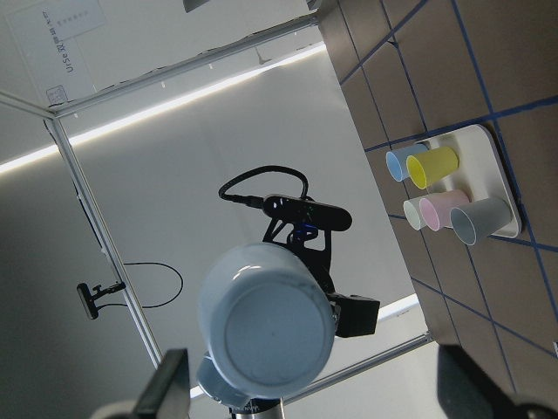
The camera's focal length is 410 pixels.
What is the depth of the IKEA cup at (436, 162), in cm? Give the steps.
Actual size ≈ 10.3 cm
Opposite edges: (409, 176), (455, 153)
Size in the image = √((455 - 409)² + (176 - 153)²) = 51 px
Distance = focal length × actual size / size in the image = 410 × 10.3 / 51 = 82.8 cm
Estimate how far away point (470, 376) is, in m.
0.12
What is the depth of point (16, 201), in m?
2.34
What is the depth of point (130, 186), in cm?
244.0
